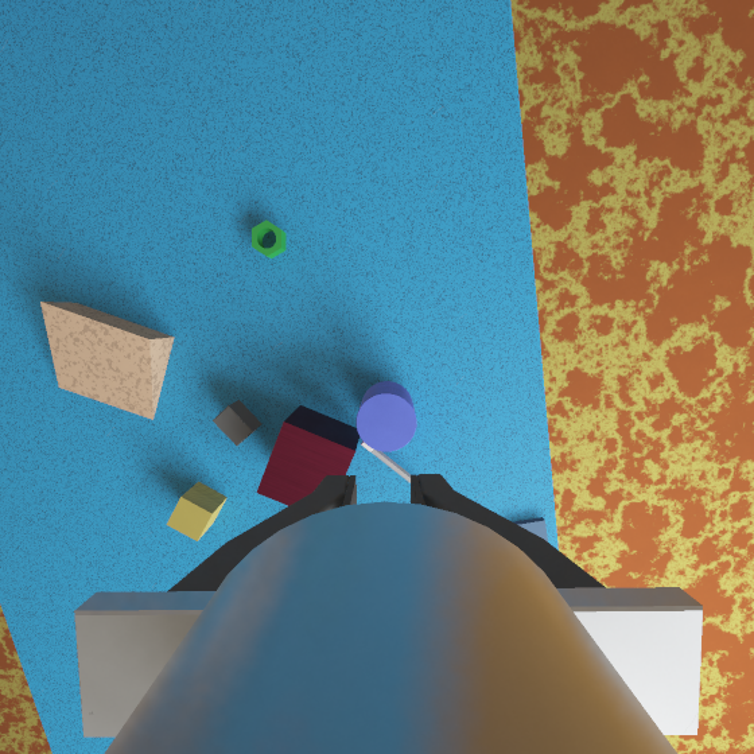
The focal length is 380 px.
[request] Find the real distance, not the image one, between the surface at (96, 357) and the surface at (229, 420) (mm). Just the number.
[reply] 131
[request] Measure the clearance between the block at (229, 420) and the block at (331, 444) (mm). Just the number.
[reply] 27
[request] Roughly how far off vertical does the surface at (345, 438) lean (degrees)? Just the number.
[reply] 0
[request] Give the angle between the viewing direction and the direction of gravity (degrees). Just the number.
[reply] 10
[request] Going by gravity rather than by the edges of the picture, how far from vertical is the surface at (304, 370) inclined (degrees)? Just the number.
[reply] 90
